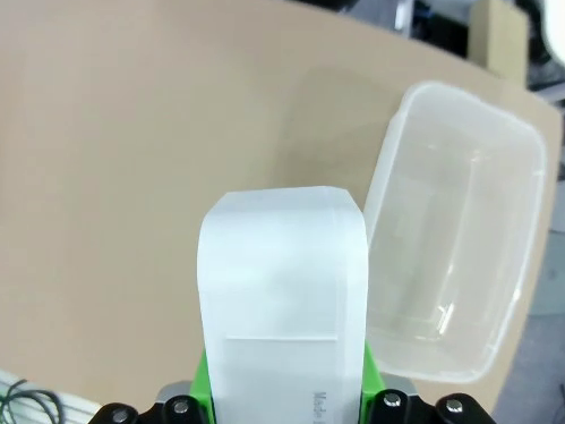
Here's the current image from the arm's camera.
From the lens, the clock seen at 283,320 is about 10 centimeters away.
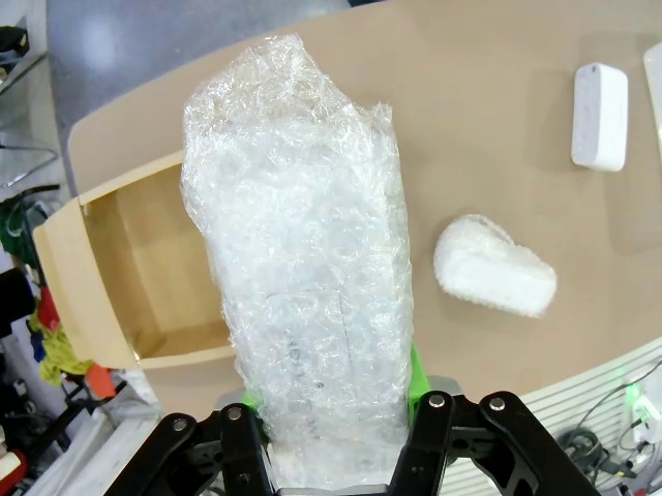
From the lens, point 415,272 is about 48 centimeters away.
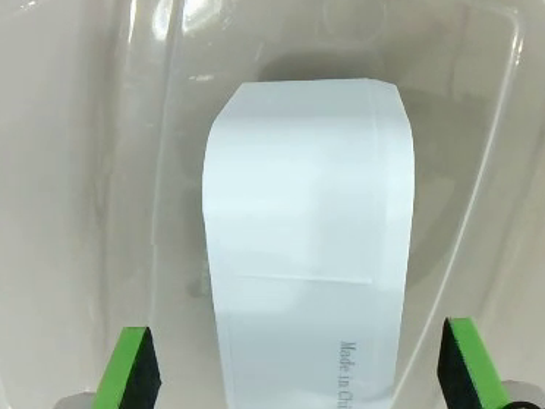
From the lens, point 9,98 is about 19 centimeters away.
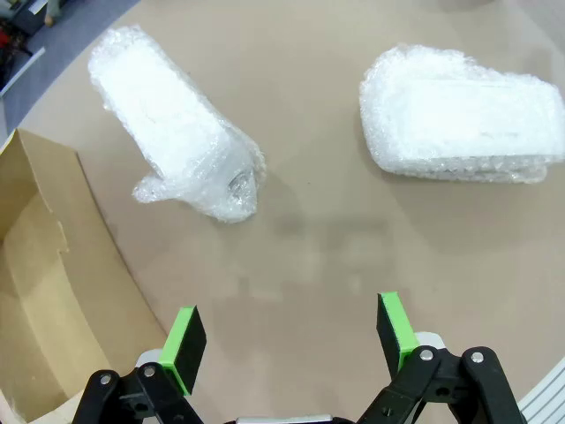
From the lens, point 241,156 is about 22 centimeters away.
